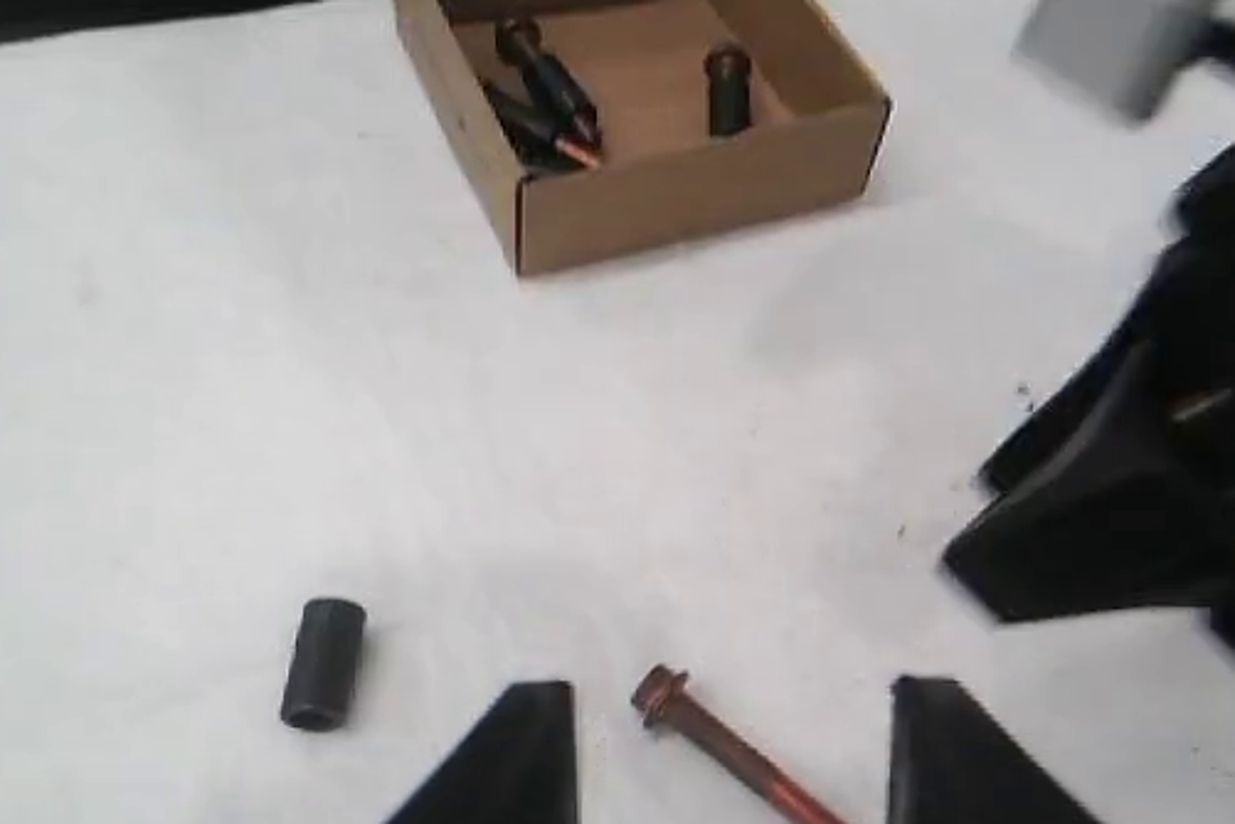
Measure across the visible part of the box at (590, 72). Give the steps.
Real span ≈ 15.9 cm
Endpoints: (435, 109), (827, 17)
Apparent span = √((827 − 435)² + (109 − 17)²) = 403 px
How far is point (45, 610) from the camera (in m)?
0.35
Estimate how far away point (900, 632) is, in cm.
38.2
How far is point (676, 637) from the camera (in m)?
0.37
